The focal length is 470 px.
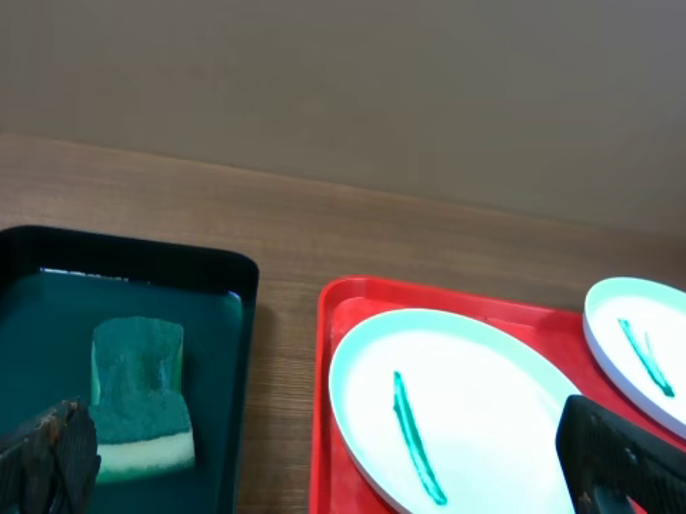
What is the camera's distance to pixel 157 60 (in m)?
0.511

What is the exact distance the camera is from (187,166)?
0.559 meters

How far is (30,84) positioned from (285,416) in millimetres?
490

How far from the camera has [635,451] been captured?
0.073 meters

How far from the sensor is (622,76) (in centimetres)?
57.0

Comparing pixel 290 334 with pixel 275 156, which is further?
pixel 275 156

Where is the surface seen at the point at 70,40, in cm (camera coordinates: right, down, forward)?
(-29.7, -23.6, 49.2)

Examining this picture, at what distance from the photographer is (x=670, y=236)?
28.02 inches

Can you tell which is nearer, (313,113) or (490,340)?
(490,340)

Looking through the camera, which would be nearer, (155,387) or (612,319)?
(155,387)

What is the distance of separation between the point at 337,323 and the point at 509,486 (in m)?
0.162

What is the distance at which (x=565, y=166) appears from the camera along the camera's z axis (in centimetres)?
63.2

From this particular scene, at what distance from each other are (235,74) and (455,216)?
0.320 m

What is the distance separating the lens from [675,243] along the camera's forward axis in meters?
0.700

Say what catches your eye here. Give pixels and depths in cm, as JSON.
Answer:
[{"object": "tray", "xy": [342, 309], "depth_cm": 38.7}]

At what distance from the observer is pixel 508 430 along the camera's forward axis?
31.3 centimetres

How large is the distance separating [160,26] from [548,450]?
1.756ft

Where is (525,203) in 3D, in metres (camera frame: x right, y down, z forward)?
(0.254, -0.075, 0.657)
